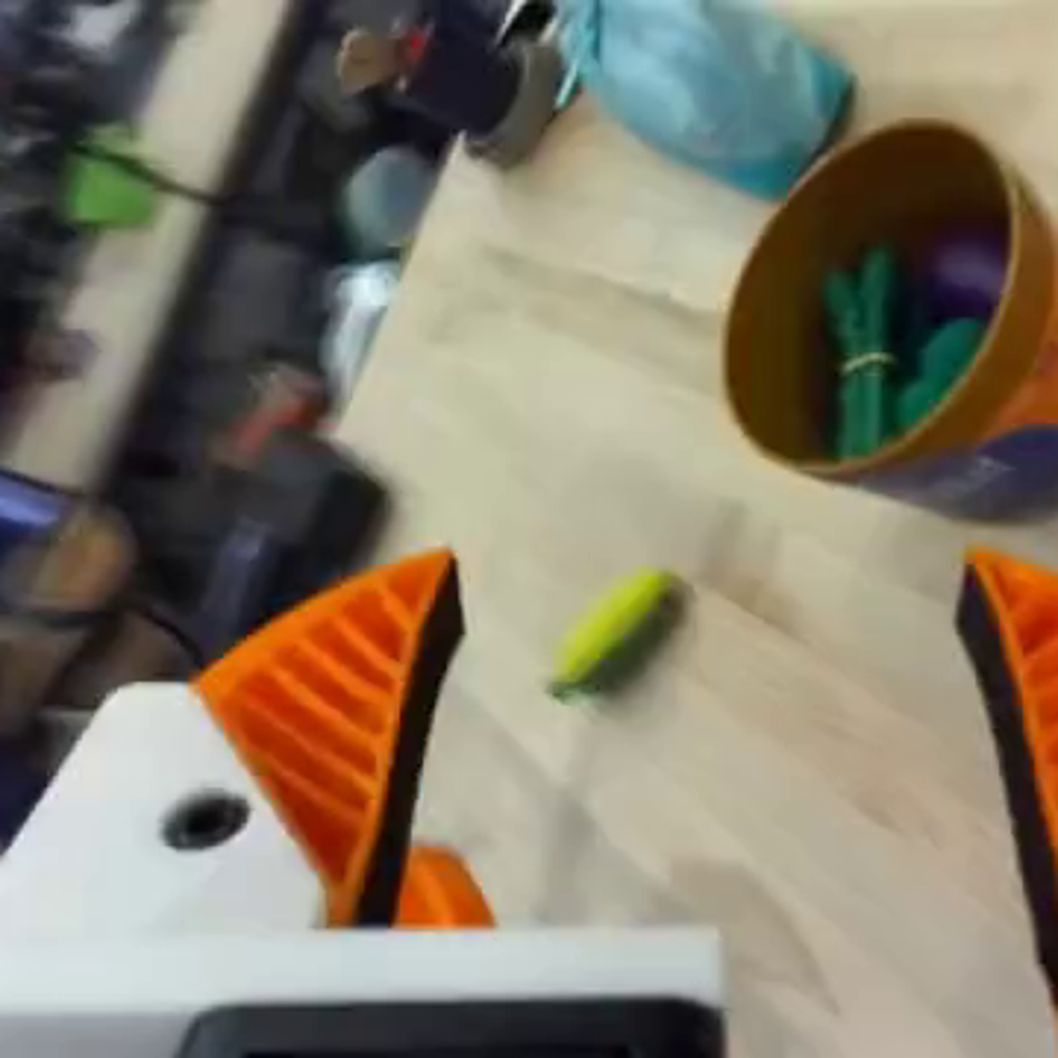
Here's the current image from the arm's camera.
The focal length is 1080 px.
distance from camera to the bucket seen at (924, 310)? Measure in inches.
17.6in

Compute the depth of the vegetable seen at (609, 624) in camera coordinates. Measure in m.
0.570m

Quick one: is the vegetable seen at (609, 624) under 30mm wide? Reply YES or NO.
NO

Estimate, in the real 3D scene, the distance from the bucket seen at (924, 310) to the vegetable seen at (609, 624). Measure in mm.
235mm

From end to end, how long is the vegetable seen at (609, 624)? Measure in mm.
93mm

